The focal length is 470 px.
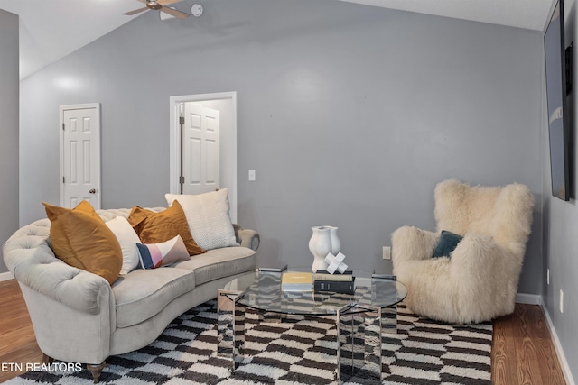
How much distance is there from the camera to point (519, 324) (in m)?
3.35

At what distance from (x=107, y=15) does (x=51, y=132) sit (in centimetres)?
177

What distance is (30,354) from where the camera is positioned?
2.70m

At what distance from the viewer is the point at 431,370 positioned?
2484 millimetres

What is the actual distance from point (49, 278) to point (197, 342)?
102cm

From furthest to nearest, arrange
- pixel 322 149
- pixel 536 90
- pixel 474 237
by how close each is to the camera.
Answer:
pixel 322 149 → pixel 536 90 → pixel 474 237

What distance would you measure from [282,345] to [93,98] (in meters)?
4.13

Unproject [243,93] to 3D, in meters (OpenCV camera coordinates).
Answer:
(-0.47, -1.02, 4.86)

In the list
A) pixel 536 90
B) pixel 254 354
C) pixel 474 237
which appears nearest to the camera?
pixel 254 354

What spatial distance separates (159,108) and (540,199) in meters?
3.89

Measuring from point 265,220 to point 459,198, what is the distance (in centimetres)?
189

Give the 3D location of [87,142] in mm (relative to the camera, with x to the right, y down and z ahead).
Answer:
(-2432, -609, 5691)

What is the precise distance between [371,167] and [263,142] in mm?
1134

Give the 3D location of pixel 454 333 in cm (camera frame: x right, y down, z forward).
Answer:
(109, 93, 310)

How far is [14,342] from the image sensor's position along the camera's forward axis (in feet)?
9.54

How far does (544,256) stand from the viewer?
372 cm

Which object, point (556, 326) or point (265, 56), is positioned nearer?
point (556, 326)

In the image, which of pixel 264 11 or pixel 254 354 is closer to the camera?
pixel 254 354

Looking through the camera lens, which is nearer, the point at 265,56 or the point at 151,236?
the point at 151,236

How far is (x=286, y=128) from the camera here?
185 inches

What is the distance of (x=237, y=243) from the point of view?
4.02 metres

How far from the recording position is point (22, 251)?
2.46 m

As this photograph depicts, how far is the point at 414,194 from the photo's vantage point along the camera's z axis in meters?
4.25
